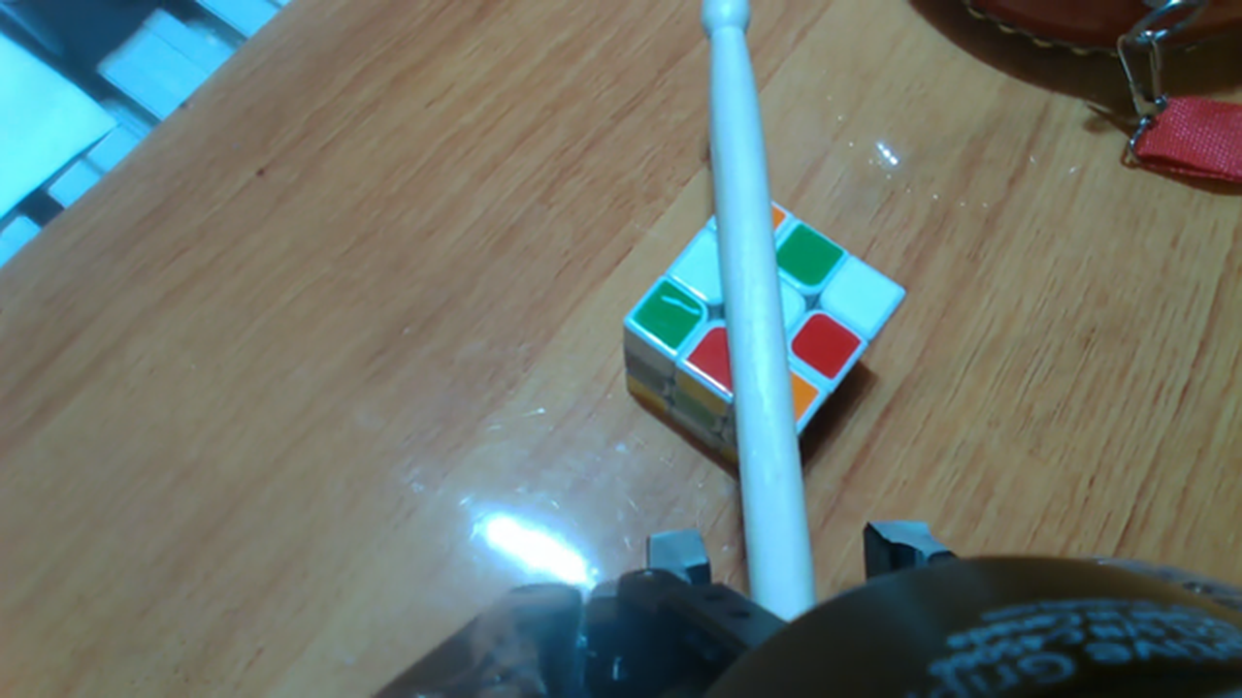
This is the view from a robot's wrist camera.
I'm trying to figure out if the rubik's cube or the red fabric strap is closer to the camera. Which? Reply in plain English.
Between the rubik's cube and the red fabric strap, the one that comes first in depth is the rubik's cube.
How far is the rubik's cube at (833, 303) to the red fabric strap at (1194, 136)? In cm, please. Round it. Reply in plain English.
The direct distance between the rubik's cube at (833, 303) and the red fabric strap at (1194, 136) works out to 17 centimetres.
